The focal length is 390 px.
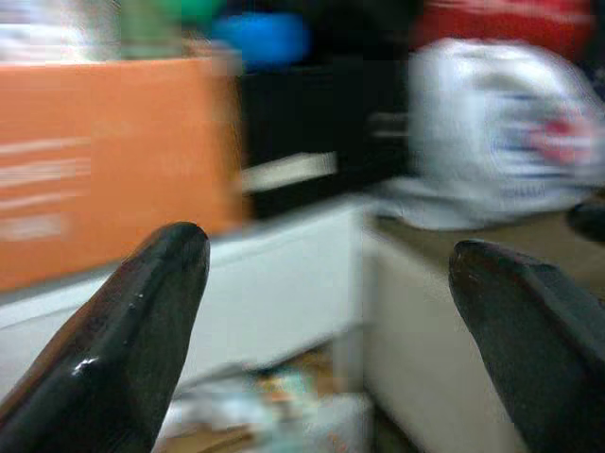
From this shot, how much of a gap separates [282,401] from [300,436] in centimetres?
6.6

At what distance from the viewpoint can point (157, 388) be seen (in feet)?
0.23

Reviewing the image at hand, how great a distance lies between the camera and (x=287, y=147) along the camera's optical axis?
34.3 cm

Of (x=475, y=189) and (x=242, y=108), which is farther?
(x=475, y=189)

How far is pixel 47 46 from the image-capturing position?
265 mm

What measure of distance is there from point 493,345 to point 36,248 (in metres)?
0.31

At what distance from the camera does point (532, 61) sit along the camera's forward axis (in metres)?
0.45

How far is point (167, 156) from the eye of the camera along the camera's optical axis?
0.984 ft

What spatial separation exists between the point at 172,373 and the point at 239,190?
26.9 cm

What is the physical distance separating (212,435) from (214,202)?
277 millimetres

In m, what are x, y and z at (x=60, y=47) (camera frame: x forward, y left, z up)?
(0.269, 0.171, 0.126)

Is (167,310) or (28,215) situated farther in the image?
(28,215)

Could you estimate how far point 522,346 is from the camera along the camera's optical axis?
0.238 feet

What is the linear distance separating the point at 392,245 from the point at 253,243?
14.9 cm

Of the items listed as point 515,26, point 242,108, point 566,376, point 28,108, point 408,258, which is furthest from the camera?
point 515,26

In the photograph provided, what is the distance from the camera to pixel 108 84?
0.26 metres

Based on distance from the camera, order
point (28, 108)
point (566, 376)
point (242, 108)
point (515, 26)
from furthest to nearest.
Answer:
point (515, 26) > point (242, 108) > point (28, 108) > point (566, 376)

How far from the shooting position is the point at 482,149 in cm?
42.6

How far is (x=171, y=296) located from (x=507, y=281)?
65mm

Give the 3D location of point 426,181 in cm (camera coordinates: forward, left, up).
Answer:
(45.3, -14.3, 5.4)

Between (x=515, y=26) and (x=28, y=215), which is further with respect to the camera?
(x=515, y=26)

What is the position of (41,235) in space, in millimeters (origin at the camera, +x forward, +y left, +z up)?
(279, 191, -6)

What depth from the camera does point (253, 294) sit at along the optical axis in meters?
0.40
